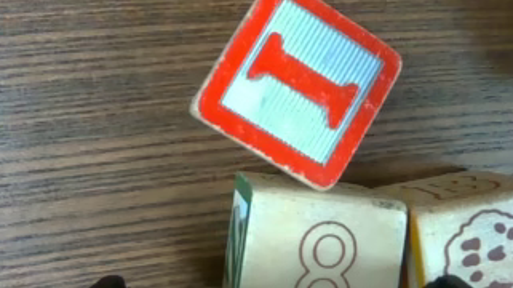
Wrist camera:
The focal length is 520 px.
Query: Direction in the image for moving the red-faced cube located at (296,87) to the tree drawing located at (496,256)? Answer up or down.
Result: down
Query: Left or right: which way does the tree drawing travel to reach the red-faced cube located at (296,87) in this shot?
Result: left
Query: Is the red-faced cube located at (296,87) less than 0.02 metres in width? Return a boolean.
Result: false
